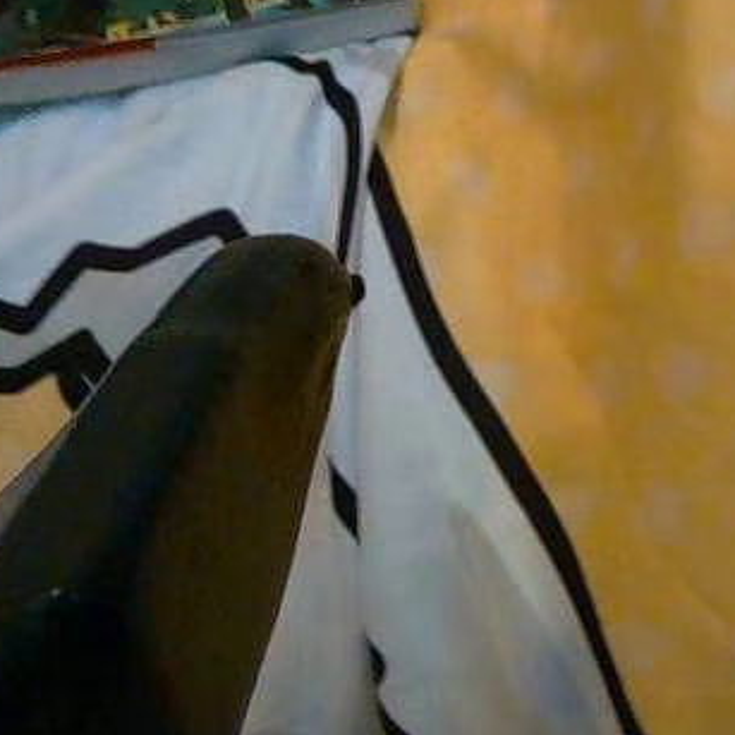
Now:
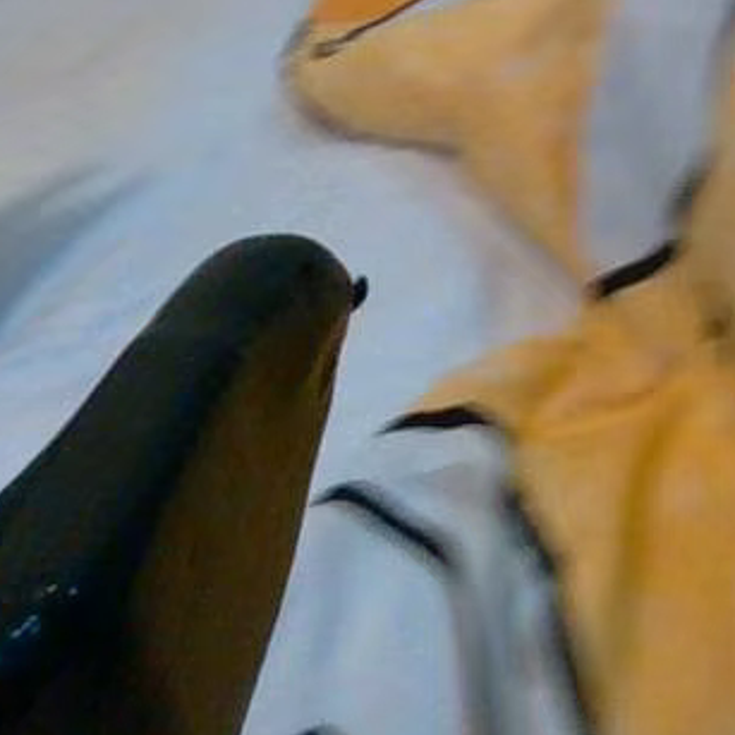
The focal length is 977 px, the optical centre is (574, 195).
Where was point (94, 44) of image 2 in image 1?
out of view
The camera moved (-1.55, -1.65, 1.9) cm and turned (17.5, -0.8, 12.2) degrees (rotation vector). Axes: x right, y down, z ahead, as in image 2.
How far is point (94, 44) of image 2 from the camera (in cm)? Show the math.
Same point in image 1: out of view, so can't triangulate
Depth by eye ≈ 51.6 cm
